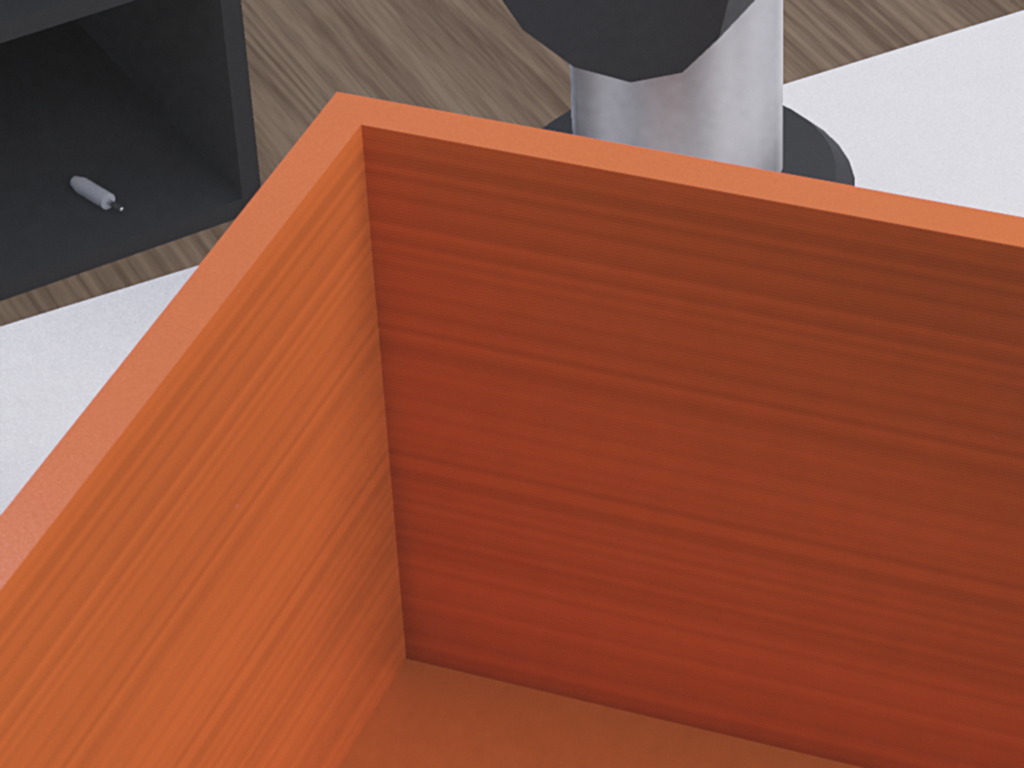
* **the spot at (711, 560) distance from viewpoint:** 59.2 centimeters
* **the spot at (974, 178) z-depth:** 75.7 centimeters
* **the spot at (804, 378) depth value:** 56.0 centimeters
